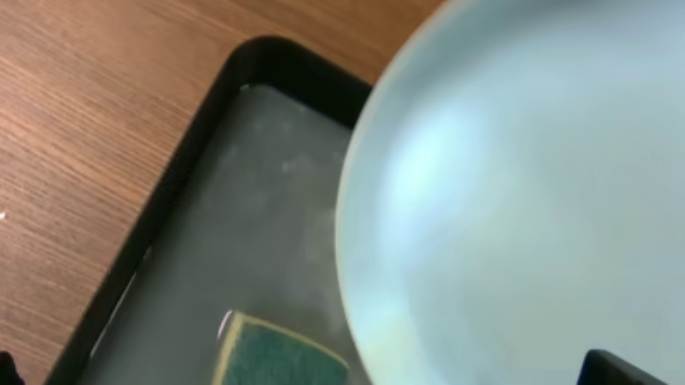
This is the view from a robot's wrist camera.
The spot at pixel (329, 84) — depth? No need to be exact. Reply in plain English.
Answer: In camera coordinates, the spot at pixel (329, 84) has a depth of 11 inches.
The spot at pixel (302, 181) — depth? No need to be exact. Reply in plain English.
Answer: In camera coordinates, the spot at pixel (302, 181) has a depth of 11 inches.
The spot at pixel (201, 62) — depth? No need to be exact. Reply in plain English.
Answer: In camera coordinates, the spot at pixel (201, 62) has a depth of 11 inches.
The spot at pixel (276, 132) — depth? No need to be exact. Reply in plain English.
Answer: In camera coordinates, the spot at pixel (276, 132) has a depth of 12 inches.
